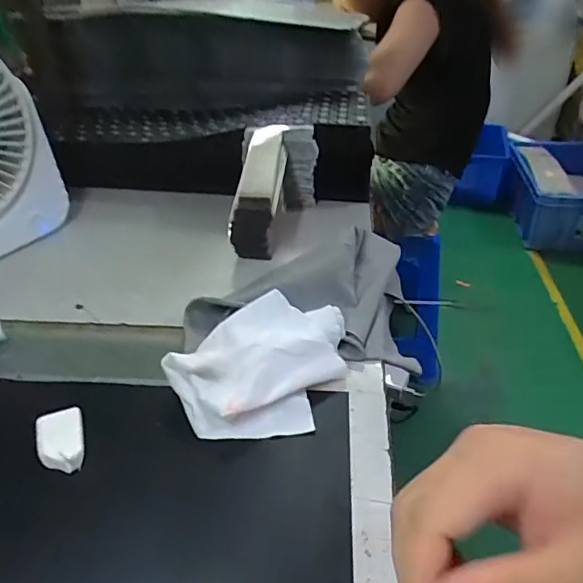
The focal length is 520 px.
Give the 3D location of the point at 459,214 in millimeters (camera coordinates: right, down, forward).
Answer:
(801, -367, 2477)

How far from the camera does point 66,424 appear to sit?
31.3 centimetres

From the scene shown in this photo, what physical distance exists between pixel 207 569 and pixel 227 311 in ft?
0.601

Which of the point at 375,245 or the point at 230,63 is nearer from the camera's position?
the point at 375,245

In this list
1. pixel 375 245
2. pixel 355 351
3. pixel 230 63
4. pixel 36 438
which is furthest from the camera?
pixel 230 63

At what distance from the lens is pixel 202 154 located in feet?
1.814

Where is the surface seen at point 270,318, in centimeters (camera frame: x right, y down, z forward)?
(-1.4, 1.9, 36.2)

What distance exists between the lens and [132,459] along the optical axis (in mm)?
307

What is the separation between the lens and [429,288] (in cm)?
146.5

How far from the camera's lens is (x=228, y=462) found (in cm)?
30.4

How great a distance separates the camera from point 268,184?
44.8cm

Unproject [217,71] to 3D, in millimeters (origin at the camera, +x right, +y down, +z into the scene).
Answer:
(-94, -281, 665)

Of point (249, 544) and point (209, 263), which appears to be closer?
point (249, 544)

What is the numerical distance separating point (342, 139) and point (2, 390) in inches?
14.89

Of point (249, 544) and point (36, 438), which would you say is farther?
point (36, 438)

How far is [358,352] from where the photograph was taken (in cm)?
36.8

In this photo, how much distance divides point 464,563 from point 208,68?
2.058 ft

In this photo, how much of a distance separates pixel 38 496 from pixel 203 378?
110 millimetres

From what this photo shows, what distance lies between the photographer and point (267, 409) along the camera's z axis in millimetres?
322

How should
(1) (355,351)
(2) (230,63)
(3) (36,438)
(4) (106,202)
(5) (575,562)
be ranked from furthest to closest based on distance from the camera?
(2) (230,63), (4) (106,202), (1) (355,351), (3) (36,438), (5) (575,562)

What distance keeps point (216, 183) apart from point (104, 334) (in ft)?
0.779

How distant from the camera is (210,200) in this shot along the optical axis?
1.911 ft

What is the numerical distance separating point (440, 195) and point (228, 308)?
3.245 ft
